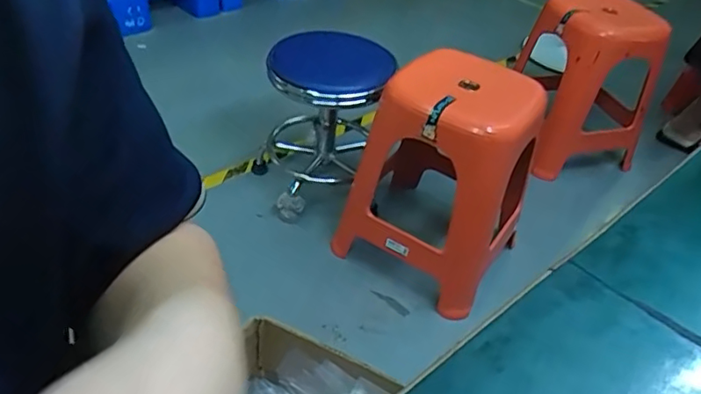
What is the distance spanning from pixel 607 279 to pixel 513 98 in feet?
2.465

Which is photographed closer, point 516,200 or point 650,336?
point 650,336

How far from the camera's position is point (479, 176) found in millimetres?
1044

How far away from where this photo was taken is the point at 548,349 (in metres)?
0.346

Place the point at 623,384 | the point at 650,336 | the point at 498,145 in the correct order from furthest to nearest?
the point at 498,145, the point at 650,336, the point at 623,384

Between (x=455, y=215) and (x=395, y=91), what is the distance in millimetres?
278

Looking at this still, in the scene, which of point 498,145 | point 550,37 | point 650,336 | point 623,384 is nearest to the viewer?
point 623,384

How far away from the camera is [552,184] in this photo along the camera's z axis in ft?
5.468

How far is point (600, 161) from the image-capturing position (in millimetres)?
1699

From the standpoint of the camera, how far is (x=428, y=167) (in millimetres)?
1484

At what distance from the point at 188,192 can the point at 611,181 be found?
1.606m

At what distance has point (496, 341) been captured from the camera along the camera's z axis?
1.129 ft

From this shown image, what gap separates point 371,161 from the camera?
1251 millimetres

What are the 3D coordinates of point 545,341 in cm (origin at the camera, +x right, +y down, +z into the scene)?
(12.1, 9.0, 35.1)

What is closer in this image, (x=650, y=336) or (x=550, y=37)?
(x=650, y=336)

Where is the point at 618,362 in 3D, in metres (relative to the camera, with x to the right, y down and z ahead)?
(0.161, 0.099, 0.340)

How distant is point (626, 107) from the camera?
166.5 cm

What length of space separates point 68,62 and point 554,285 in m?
0.320

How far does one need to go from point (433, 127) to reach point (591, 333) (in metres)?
0.743

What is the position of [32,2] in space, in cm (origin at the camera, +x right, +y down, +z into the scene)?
(-10.3, -6.3, 18.4)

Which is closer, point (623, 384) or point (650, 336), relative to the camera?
point (623, 384)

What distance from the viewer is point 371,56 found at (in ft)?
4.624

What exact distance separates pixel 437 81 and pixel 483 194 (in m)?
0.272
